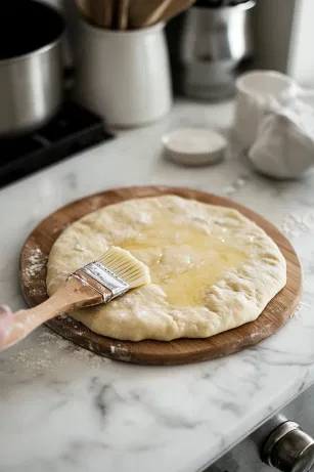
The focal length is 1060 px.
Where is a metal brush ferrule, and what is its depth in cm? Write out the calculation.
Position in the image: (105, 279)
Edge pixels: (85, 265), (127, 291)
Size in the image = √((127 − 85)² + (291 − 265)²) = 49 px
Actual size ≈ 5.3 cm
Depth = focal length × actual size / size in the image = 1060 × 5.3 / 49 = 114.7 cm
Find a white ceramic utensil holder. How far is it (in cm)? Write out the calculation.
Position in the image: (124, 74)
Edge pixels: (82, 20), (158, 118)
Size in the image = √((158 − 82)² + (118 − 20)²) = 124 px
Actual size ≈ 17.2 cm
Depth = focal length × actual size / size in the image = 1060 × 17.2 / 124 = 147.0 cm
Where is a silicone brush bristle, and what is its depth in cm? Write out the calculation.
Position in the image: (126, 266)
Edge pixels: (104, 253), (148, 283)
Size in the image = √((148 − 104)² + (283 − 253)²) = 53 px
Actual size ≈ 5.8 cm
Depth = focal length × actual size / size in the image = 1060 × 5.8 / 53 = 116.0 cm
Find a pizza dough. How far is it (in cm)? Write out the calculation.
Position in the image: (180, 265)
Edge pixels: (49, 259), (284, 275)
Size in the image = √((284 − 49)² + (275 − 259)²) = 236 px
Actual size ≈ 26.9 cm
Depth = focal length × actual size / size in the image = 1060 × 26.9 / 236 = 120.8 cm
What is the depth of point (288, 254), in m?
1.25
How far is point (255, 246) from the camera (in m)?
1.24
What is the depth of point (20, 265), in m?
1.22
